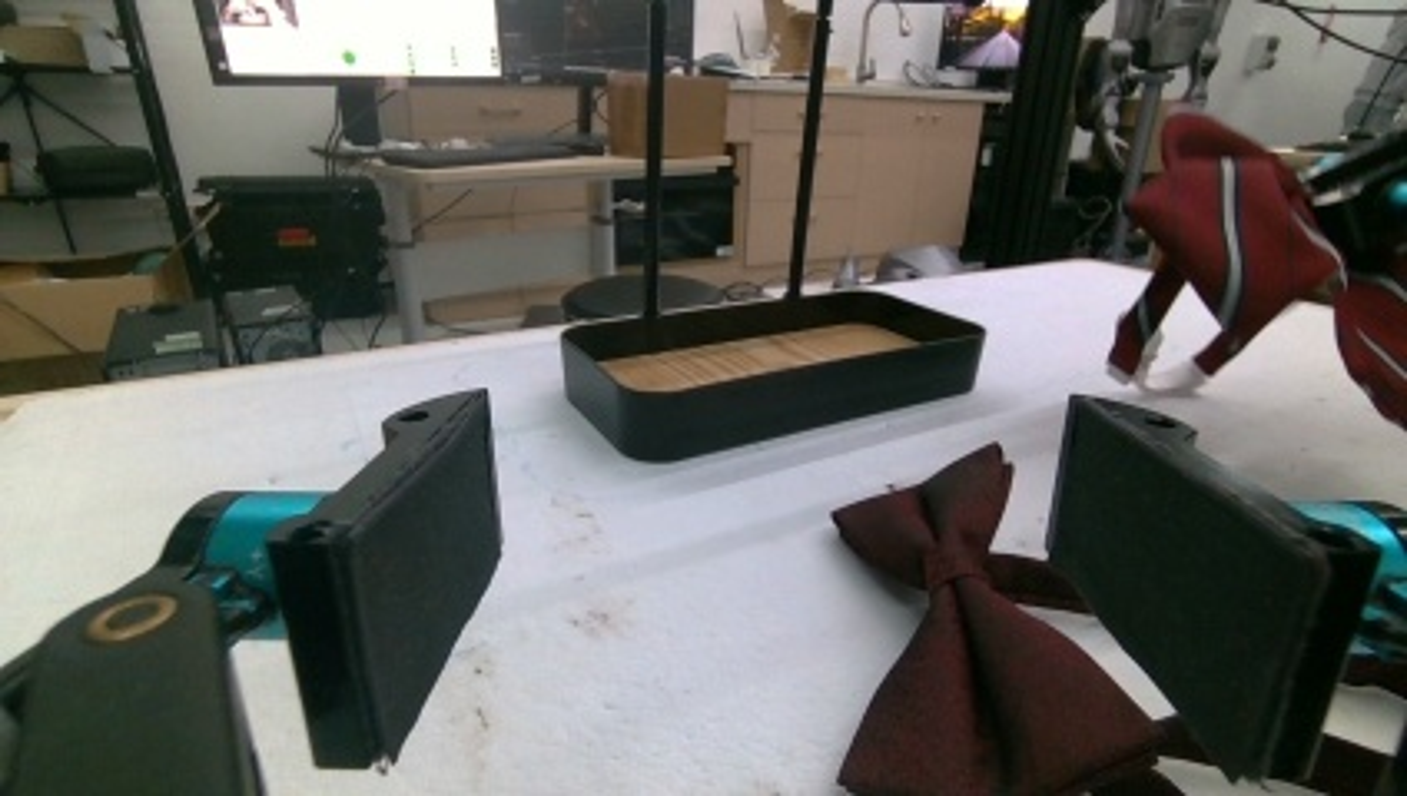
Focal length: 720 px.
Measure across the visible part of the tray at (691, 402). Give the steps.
Real size ≈ 20.2 cm
Edge pixels: (570, 399), (981, 348)
Apparent size = √((981 - 570)² + (399 - 348)²) = 414 px
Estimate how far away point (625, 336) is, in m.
0.367
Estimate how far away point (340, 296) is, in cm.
257.0
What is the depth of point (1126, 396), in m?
0.368
